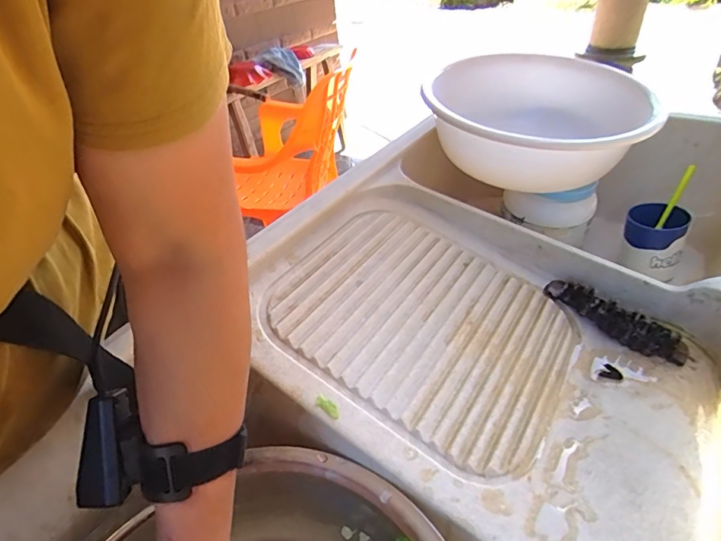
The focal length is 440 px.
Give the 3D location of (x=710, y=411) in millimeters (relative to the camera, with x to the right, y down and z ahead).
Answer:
(332, 134, 421)

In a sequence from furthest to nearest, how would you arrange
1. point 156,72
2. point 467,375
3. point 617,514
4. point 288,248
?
point 288,248, point 467,375, point 617,514, point 156,72

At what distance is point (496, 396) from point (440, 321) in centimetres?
9.5

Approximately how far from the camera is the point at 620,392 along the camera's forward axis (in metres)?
0.444

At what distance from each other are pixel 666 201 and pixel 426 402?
0.576m

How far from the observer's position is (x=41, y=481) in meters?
0.340

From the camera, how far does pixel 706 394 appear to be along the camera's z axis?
43.4 cm

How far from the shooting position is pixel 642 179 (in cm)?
76.5

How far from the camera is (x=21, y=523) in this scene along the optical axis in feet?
1.107

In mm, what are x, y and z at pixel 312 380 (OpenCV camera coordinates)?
(-45, 102, 409)

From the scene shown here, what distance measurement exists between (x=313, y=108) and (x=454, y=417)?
3.137 ft

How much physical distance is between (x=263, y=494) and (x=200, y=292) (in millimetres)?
291

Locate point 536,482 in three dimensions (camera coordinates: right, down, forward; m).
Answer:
(0.150, 0.180, 0.377)

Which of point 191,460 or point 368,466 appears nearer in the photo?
point 191,460

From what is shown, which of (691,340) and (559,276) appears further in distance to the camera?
(559,276)

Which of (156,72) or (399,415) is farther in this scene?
(399,415)

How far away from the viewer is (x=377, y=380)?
0.416m

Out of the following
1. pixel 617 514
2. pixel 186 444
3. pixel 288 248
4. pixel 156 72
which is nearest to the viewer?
pixel 156 72

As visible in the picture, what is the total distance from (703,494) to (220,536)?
38.0 cm

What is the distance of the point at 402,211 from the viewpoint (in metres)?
0.605

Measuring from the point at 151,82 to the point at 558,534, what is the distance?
0.406 meters

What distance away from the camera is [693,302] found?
0.472 meters

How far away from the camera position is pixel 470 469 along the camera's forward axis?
0.375 m
